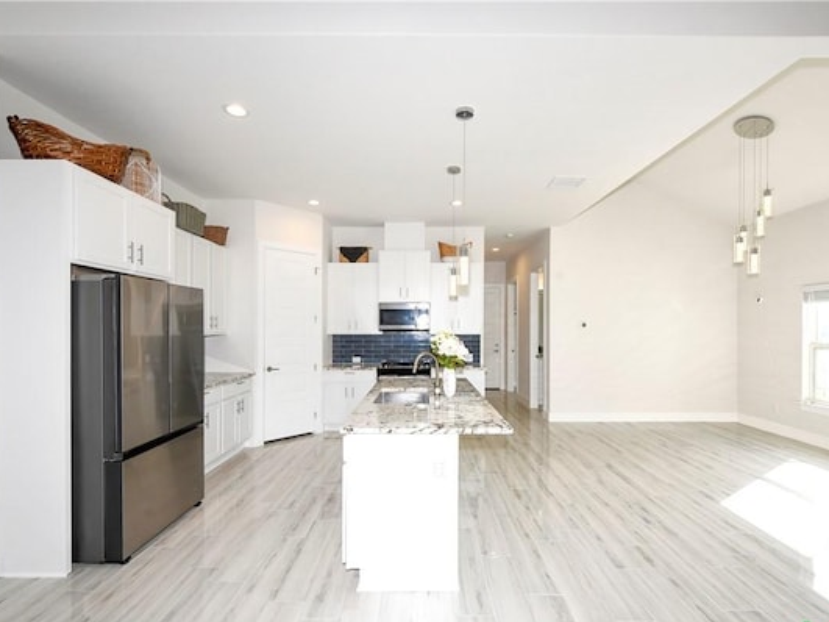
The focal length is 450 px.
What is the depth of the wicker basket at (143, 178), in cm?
302.1
